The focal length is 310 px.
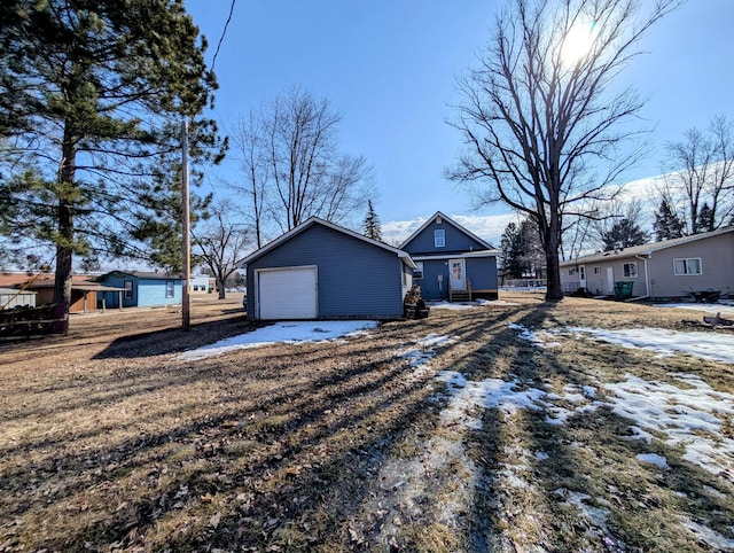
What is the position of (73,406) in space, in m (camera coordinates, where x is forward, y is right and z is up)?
(4.35, -4.07, -1.81)

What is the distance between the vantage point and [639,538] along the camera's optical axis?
6.40ft

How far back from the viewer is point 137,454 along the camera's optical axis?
3.06 meters

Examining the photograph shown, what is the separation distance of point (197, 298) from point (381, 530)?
154 ft

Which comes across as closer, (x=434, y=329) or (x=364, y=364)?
(x=364, y=364)

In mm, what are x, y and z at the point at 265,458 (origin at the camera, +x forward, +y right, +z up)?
(2941, -954, -1709)

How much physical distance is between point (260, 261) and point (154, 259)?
3.60 meters

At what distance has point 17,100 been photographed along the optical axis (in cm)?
762

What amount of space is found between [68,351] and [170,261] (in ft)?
12.2

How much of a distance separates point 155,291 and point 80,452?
34.4 meters

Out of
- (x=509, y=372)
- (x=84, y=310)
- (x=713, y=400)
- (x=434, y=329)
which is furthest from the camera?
(x=84, y=310)

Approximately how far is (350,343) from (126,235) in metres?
8.39

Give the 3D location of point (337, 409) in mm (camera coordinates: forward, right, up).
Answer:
(3986, -373, -1688)

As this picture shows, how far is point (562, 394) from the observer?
431cm

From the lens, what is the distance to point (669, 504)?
2.24 metres

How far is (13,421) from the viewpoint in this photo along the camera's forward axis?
154 inches

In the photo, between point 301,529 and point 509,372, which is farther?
point 509,372

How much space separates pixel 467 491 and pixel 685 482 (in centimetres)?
174

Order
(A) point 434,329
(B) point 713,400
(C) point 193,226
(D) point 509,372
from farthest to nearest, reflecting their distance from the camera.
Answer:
(C) point 193,226
(A) point 434,329
(D) point 509,372
(B) point 713,400

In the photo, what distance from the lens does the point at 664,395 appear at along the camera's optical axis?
4078 millimetres

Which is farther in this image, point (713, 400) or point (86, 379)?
point (86, 379)

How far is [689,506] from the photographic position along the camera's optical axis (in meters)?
2.21

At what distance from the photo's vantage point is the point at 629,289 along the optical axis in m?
19.1
